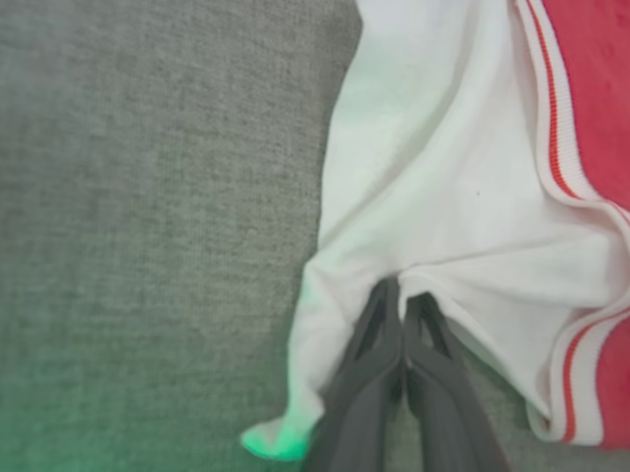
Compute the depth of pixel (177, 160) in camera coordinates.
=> From where the picture was taken, pixel (177, 160) is about 8.8 cm away.
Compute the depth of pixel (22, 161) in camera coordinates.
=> From where the picture was taken, pixel (22, 161) is about 8.2 cm away.
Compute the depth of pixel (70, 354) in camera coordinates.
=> From where the picture was taken, pixel (70, 354) is about 7.8 cm away.
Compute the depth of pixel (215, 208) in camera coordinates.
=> From where the picture was taken, pixel (215, 208) is about 8.8 cm away.
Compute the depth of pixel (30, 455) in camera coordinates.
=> From where the picture was taken, pixel (30, 455) is about 7.4 cm away.
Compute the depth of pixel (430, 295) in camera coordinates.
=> From where the picture was taken, pixel (430, 295) is about 8.6 cm away.
